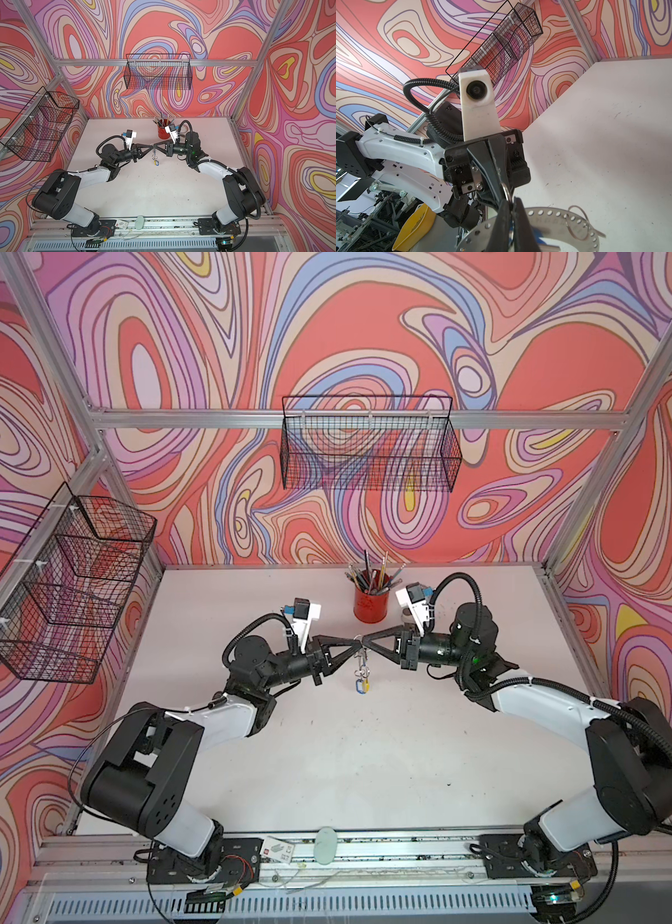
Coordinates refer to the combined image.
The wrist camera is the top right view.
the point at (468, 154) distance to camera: 6.3 inches
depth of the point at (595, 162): 13.2 inches
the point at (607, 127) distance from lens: 14.7 inches
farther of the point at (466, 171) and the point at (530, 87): the point at (530, 87)
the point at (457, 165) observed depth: 6.5 inches
